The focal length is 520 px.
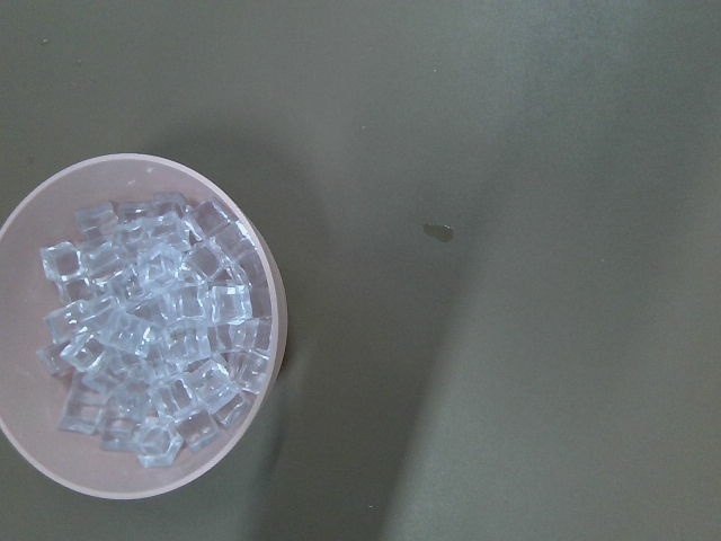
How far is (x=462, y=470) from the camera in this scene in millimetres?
352

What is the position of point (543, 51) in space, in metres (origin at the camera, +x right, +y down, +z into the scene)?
(0.125, -0.150, 0.359)

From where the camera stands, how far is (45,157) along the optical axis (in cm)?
43.4

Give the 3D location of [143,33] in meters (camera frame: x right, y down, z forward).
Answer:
(-0.177, -0.191, 0.422)

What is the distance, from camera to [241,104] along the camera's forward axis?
0.40 meters

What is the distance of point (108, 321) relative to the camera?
342 millimetres

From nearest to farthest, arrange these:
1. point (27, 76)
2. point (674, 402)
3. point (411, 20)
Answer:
point (674, 402), point (411, 20), point (27, 76)

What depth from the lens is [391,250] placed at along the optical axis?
1.219 ft

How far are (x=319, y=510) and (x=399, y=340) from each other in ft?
0.44

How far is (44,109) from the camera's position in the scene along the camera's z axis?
0.44m

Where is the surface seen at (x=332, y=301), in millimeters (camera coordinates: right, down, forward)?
(-21, 24, 378)

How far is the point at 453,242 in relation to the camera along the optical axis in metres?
0.36

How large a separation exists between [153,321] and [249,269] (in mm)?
71

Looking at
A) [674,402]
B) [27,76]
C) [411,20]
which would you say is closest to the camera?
[674,402]

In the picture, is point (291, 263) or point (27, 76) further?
point (27, 76)

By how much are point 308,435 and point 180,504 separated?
11.3 cm

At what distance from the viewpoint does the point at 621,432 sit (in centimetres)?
33.5

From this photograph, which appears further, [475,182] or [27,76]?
[27,76]

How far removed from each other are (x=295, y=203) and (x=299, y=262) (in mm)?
44

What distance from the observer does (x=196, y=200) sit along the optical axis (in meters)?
0.34

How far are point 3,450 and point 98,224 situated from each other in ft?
0.73

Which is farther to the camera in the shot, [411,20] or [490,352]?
[411,20]

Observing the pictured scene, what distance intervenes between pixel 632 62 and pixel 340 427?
319 mm
